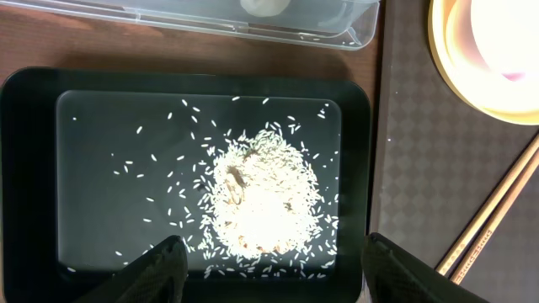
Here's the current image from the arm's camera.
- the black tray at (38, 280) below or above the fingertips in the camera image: below
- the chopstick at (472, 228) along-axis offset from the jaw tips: 12.9 centimeters
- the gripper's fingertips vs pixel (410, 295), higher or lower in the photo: higher
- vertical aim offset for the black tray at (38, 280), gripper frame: 11.9 centimeters down
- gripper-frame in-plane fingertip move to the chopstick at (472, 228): 19.2 centimeters right and 10.6 centimeters down
